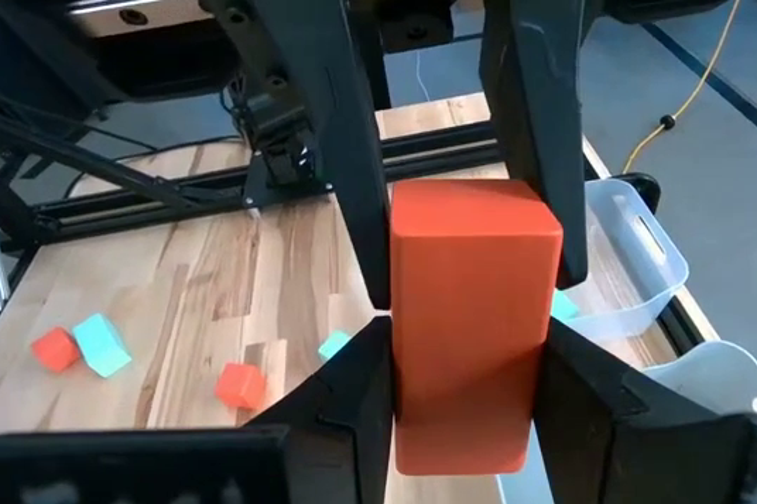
Q1. From the camera's view, the red-orange bar block at <476, 240> is not on which side of the blue block at <96, 333>: left or right?
A1. left

Q2. To find the blue block at <96, 333> in a copy of this photo rotated 180 degrees, should you look on the left or right?
A2. right

